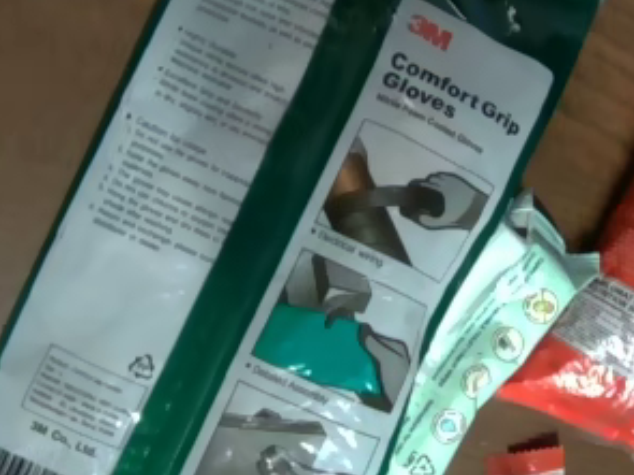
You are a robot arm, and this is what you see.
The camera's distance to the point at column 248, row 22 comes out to 9.5 inches.
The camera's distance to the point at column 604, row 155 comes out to 11.0 inches.
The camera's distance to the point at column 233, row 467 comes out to 9.0 inches.
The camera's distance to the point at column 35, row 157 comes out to 9.7 inches.
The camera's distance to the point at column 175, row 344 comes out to 9.2 inches.
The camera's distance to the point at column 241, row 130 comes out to 9.4 inches.
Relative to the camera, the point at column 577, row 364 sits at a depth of 9.9 inches.
